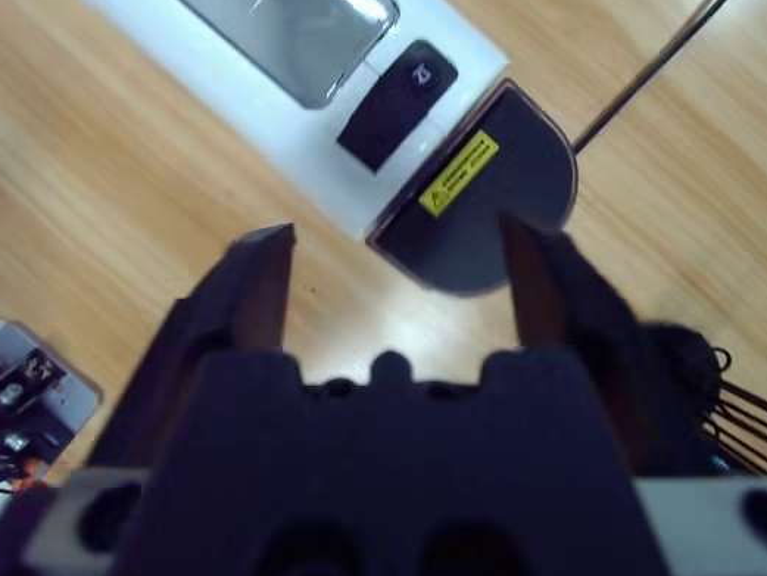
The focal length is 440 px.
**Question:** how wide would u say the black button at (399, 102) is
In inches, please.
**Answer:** 0.8 in

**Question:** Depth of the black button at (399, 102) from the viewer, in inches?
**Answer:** 6.1 in

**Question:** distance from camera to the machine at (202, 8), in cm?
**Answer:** 15.8 cm

